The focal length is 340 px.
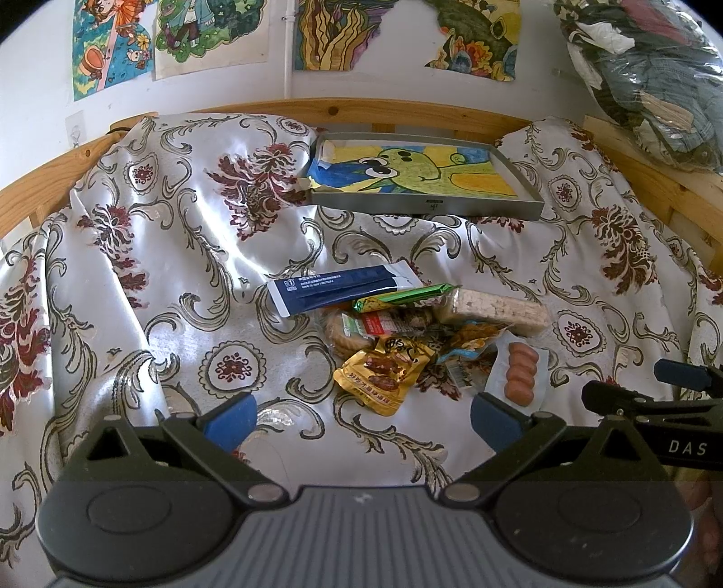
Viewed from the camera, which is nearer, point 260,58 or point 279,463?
point 279,463

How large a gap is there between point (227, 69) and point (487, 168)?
0.590m

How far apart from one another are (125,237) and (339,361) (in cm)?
29.2

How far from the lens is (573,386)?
0.277m

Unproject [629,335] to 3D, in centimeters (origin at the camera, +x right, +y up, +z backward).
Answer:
(34.4, -2.8, -33.5)

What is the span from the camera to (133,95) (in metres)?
0.499

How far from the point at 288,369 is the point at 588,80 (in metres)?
0.839

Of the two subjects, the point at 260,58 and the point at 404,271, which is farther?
the point at 260,58

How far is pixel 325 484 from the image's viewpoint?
209 millimetres

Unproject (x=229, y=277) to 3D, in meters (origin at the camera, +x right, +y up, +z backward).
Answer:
(-0.146, 0.039, -0.338)

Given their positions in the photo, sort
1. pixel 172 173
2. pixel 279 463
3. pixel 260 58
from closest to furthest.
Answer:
1. pixel 279 463
2. pixel 172 173
3. pixel 260 58

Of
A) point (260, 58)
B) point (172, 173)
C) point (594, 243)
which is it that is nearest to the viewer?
point (172, 173)

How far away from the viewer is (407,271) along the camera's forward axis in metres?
0.404

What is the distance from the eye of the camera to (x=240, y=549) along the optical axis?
1.66 inches

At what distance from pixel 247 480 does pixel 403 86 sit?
2.598 ft

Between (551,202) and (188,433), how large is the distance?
24.07 inches

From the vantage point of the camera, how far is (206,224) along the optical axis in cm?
34.8

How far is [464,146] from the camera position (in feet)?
2.026

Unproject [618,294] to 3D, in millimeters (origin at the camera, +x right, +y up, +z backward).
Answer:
(363, 28, -378)

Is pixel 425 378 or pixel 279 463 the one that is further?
pixel 425 378

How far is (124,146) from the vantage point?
38.2 centimetres

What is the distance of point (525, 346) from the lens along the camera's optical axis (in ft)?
1.019

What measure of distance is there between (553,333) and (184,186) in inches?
19.12
